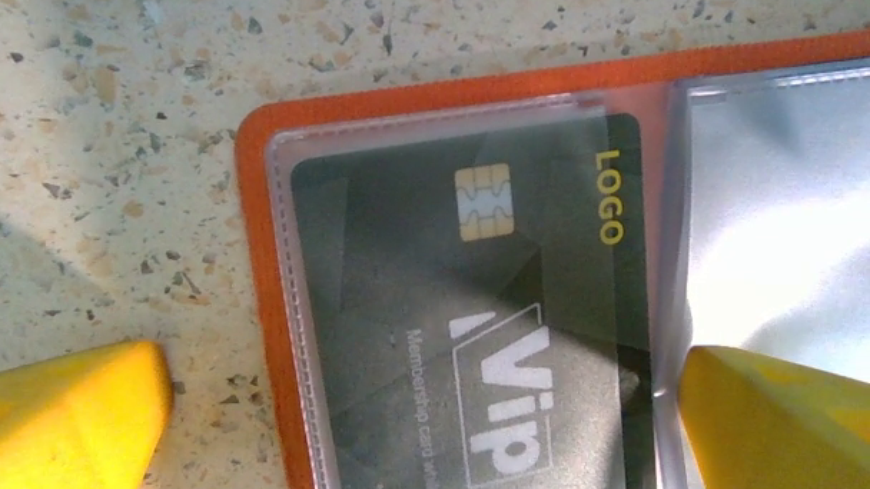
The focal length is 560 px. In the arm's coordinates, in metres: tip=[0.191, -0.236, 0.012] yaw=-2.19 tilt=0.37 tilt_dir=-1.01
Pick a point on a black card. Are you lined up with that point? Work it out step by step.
Black card: at (484, 285)
Where the gripper would land: (419, 372)
Error right in the image ≈ 0.011 m
Error up in the image ≈ 0.015 m
Image right, in the arm's axes = (cos(yaw), sin(yaw)) = (cos(-2.19), sin(-2.19)) = (-0.580, -0.814)
Image up, in the arm's axes = (-sin(yaw), cos(yaw)) = (0.814, -0.580)
Move = error right * image right + error up * image up = 0.011 * (-0.580, -0.814) + 0.015 * (0.814, -0.580) = (0.006, -0.018) m
Target = tip + move = (0.191, -0.236) + (0.006, -0.018) = (0.197, -0.254) m
Distance to move = sqrt(0.006^2 + (-0.018)^2) = 0.019 m
Lined up (within 0.02 m)? 0.019 < 0.02, so yes
